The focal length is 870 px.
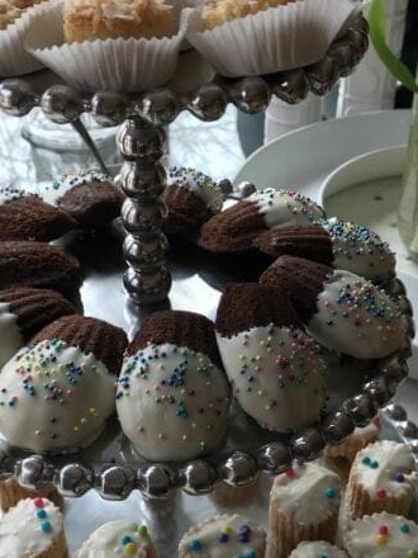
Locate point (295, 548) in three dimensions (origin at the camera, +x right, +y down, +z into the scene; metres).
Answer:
(0.07, 0.21, 0.68)

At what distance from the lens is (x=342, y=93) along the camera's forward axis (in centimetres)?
126

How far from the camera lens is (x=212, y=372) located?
551 mm

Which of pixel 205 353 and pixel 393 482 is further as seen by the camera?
pixel 393 482

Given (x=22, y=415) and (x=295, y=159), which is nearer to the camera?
(x=22, y=415)

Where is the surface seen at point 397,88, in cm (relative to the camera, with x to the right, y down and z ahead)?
(28, -29, 135)

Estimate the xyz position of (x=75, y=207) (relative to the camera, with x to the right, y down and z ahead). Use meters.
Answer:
(-0.11, -0.06, 0.71)

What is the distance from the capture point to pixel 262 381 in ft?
1.79

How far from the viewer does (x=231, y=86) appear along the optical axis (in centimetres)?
52

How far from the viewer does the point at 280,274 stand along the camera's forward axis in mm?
629

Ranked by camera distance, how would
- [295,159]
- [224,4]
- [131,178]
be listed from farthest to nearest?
[295,159], [131,178], [224,4]

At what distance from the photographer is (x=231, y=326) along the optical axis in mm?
574

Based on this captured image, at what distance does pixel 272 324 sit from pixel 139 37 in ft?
0.65

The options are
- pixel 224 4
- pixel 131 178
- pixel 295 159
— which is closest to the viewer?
pixel 224 4

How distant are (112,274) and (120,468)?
0.21 m

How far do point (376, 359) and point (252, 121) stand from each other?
2.39 ft

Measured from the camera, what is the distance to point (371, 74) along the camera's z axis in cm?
122

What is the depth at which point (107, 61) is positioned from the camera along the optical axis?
50 centimetres

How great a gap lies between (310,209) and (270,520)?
0.26 metres

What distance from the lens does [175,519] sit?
775 millimetres

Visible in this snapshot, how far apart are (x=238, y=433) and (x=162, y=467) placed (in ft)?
0.22

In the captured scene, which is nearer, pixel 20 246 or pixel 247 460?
pixel 247 460
